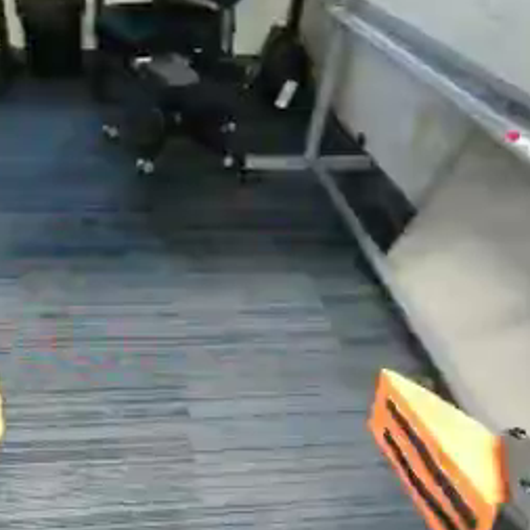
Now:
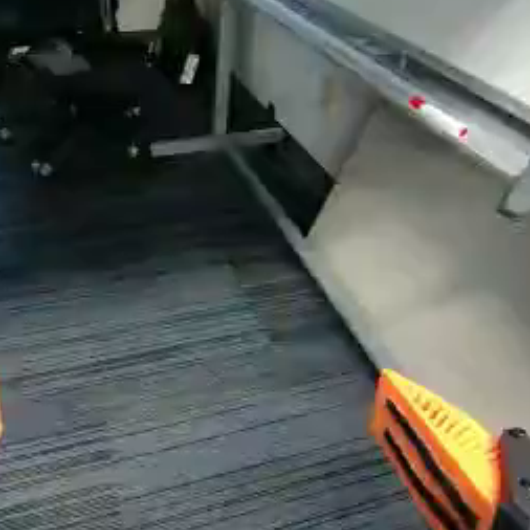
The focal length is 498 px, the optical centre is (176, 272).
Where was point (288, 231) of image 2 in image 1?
[368, 249]
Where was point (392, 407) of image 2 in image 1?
on the gripper
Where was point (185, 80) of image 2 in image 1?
[280, 104]
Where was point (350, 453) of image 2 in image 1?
hidden
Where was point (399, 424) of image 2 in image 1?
on the gripper
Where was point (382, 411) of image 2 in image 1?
on the gripper
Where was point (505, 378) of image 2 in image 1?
out of view
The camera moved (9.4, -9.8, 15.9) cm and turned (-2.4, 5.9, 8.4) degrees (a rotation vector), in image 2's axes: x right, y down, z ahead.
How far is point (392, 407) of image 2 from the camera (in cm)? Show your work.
Match in image 1: it moves with the camera, so can't triangulate
Depth ≈ 16.9 cm
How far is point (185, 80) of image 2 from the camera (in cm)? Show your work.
Match in image 1: (280, 104)
Lens distortion: small
Without the rotation = (280, 104) rotated by (2.4, -5.9, -8.4) degrees = (202, 73)
Parallax in x = 202 − 185 = 17 px
Pixels from centre = 202 − 176 = 26 px
Depth = (focal length × move right − pixels from centre × move ahead) ÷ parallax = (498 × 9.4 − 26 × 15.9) ÷ 17 = (4681.2 − 413.4) ÷ 17 = 4267.8 ÷ 17 = 251.0 cm
